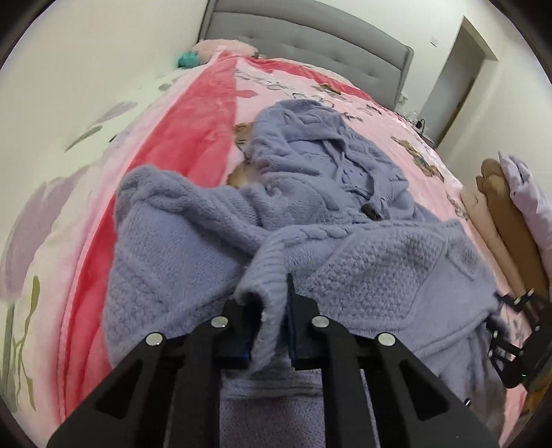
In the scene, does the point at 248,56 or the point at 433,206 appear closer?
the point at 433,206

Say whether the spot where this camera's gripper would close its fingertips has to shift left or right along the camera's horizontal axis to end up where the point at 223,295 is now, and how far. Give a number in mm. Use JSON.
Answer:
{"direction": "left", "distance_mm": 27}

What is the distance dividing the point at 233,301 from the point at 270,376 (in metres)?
0.049

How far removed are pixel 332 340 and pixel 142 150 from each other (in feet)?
0.927

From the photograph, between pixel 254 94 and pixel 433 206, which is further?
pixel 254 94

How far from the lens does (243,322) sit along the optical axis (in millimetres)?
78

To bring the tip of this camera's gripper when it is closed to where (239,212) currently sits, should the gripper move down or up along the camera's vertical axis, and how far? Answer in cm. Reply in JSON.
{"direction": "up", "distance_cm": 4.8}

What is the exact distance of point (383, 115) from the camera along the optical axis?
77.0cm

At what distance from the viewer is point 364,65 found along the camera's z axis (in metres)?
1.073

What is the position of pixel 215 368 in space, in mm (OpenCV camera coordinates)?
(-18, 44, 56)

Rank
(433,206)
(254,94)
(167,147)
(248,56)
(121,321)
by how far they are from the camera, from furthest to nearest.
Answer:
(248,56)
(254,94)
(433,206)
(167,147)
(121,321)

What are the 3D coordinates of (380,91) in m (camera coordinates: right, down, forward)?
(0.810, -1.052, 1.195)

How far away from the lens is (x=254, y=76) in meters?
0.638

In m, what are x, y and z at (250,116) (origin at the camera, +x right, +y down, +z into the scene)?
(-0.041, -0.209, 0.350)

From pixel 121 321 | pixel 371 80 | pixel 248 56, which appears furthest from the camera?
pixel 371 80

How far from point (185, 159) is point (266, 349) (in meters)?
0.226

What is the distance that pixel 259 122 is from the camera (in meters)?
0.268

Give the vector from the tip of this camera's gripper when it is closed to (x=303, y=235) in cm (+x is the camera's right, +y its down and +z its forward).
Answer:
(1.9, -3.2, 0.1)

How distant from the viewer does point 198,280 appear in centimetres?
10.6

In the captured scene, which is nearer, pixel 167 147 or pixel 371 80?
pixel 167 147

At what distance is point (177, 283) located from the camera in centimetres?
9.7

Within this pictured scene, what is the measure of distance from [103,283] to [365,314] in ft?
0.628

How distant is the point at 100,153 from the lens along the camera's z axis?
0.872 feet

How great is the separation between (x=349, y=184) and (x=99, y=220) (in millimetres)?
295

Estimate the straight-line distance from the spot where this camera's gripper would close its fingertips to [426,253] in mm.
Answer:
132

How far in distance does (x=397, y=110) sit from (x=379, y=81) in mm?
502

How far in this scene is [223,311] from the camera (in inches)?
3.33
